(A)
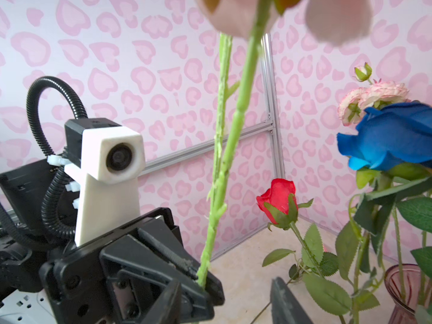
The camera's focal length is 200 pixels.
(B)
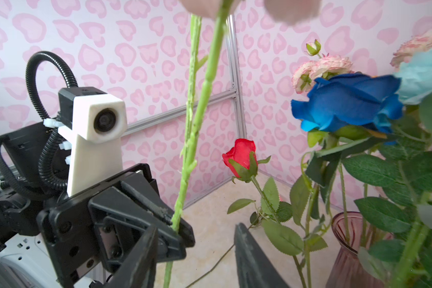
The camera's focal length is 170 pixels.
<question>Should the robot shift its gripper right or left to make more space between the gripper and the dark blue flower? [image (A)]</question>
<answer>left</answer>
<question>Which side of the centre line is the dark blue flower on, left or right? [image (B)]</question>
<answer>right</answer>
